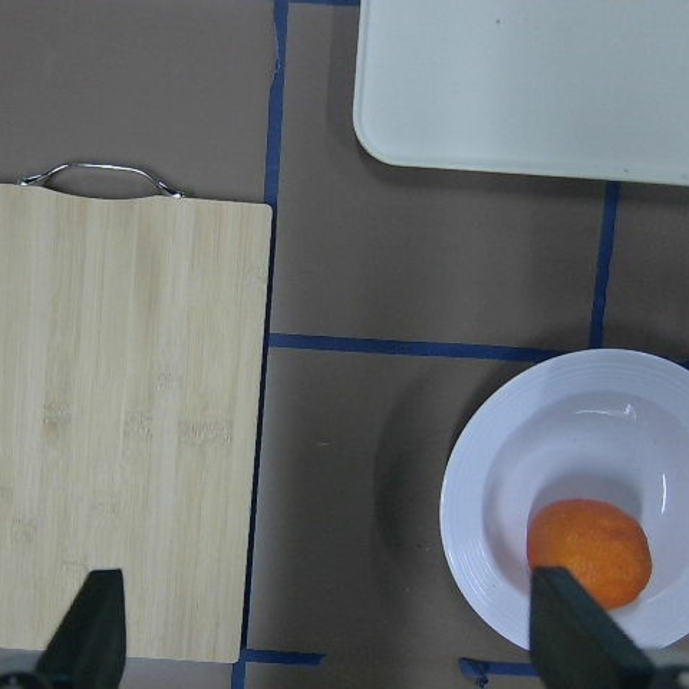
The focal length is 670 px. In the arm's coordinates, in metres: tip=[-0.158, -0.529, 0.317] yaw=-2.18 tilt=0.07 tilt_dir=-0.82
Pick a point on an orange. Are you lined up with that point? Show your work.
Orange: at (586, 537)
Going straight down, the gripper lands at: (284, 405)
Offset right in the image ≈ 0.192 m
Offset up in the image ≈ -0.082 m
Image right, in the arm's axes = (cos(yaw), sin(yaw)) = (cos(-2.18), sin(-2.18)) = (-0.572, -0.820)
Image up, in the arm's axes = (-sin(yaw), cos(yaw)) = (0.820, -0.572)
Move = offset right × image right + offset up × image up = 0.192 × (-0.572, -0.820) + (-0.082) × (0.820, -0.572) = (-0.177, -0.111) m
Target = tip + move = (-0.158, -0.529) + (-0.177, -0.111) = (-0.335, -0.640) m
Length of the move = √((-0.177)² + (-0.111)²) = 0.209 m
Lined up (within 0.02 m)? 0.209 ≥ 0.02, so no
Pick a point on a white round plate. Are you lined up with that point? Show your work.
White round plate: at (617, 427)
Going straight down, the gripper lands at: (284, 405)
Offset right in the image ≈ 0.240 m
Offset up in the image ≈ -0.019 m
Image right, in the arm's axes = (cos(yaw), sin(yaw)) = (cos(-2.18), sin(-2.18)) = (-0.572, -0.820)
Image up, in the arm's axes = (-sin(yaw), cos(yaw)) = (0.820, -0.572)
Move = offset right × image right + offset up × image up = 0.240 × (-0.572, -0.820) + (-0.019) × (0.820, -0.572) = (-0.153, -0.186) m
Target = tip + move = (-0.158, -0.529) + (-0.153, -0.186) = (-0.311, -0.715) m
Length of the move = √((-0.153)² + (-0.186)²) = 0.241 m
Lined up (within 0.02 m)? 0.241 ≥ 0.02, so no
